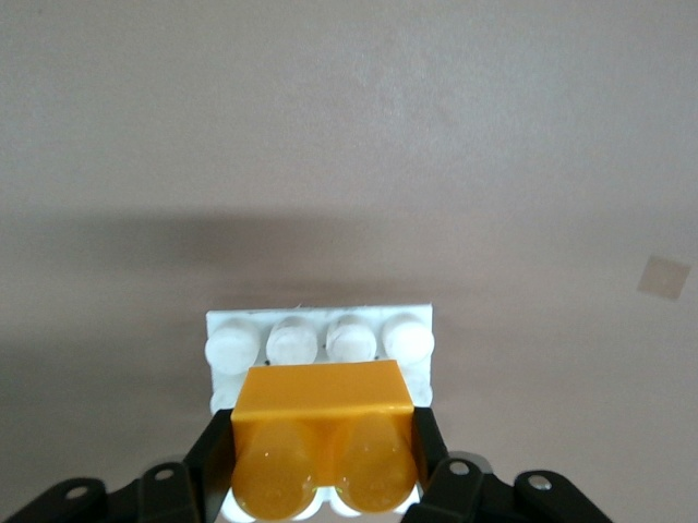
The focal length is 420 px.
How far is pixel x=178, y=479 to the yellow block located at x=322, y=440?
Answer: 2.0 in
Depth estimate for the yellow block located at x=322, y=440, please.
Answer: 5.7 in
Tell me how far into the scene pixel x=81, y=184 sits, measured from the camera.
Answer: 8.7 in
Is it pixel x=169, y=508 or pixel x=585, y=148 that's farther from the camera?
Answer: pixel x=585, y=148
Estimate the real-world distance between pixel x=585, y=148 and pixel x=461, y=247.
Answer: 3.5 in
How far is pixel x=209, y=506 from me, looking through this camera?
Answer: 4.9 in
Camera distance of pixel x=453, y=315?
Answer: 9.9 in
How far does pixel x=461, y=247 lie from the point of view of this shot?
Answer: 9.6 in
